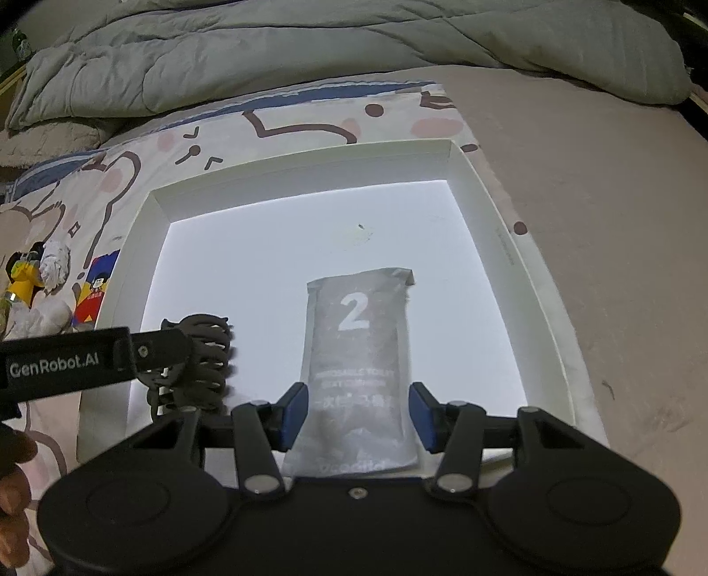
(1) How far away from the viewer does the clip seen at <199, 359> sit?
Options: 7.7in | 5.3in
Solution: 7.7in
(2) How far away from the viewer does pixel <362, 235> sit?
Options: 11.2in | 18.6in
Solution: 11.2in
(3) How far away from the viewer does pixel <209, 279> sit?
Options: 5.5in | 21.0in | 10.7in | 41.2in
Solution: 10.7in
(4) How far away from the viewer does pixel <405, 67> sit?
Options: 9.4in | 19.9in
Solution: 19.9in
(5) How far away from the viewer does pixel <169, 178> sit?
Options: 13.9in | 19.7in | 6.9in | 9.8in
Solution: 13.9in
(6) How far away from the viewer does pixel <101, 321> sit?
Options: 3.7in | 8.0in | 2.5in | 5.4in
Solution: 8.0in
